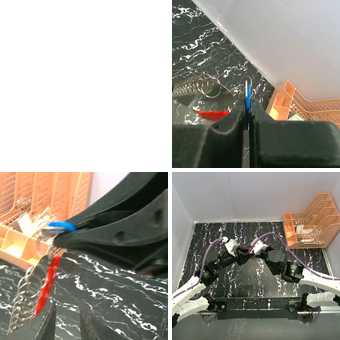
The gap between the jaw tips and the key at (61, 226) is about 6.8 centimeters.
